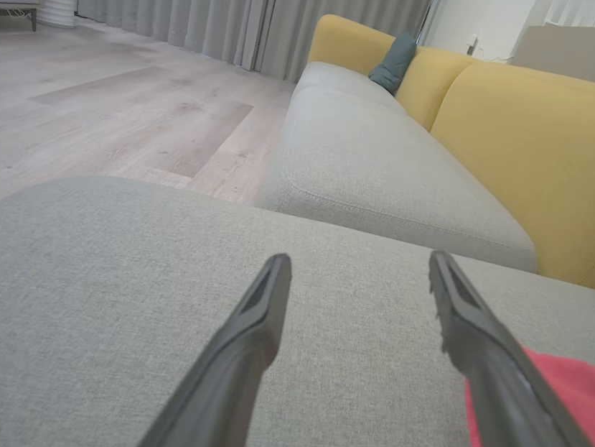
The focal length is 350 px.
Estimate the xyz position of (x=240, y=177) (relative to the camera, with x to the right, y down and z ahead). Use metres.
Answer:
(-0.207, -0.171, 1.361)

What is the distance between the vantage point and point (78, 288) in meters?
0.26

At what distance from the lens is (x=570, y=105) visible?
0.72 metres

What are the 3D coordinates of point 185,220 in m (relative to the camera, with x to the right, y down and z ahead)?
(-0.108, -0.002, 0.367)

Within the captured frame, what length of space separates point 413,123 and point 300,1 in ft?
8.19

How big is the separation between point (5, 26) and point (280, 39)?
198.2cm

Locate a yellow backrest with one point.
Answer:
[580, 159]

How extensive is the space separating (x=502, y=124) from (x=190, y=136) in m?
1.21

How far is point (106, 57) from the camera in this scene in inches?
94.28

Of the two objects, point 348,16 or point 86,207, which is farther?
point 348,16

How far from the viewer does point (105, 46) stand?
262.8cm

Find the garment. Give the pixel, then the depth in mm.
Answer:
(587, 404), 196 mm

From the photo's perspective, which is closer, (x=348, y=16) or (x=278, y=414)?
(x=278, y=414)

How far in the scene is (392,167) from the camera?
711 millimetres

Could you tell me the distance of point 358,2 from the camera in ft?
10.43

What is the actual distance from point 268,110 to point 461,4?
5.199 ft

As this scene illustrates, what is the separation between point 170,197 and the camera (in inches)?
16.12

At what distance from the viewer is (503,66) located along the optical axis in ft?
3.79

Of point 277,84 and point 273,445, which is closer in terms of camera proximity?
point 273,445
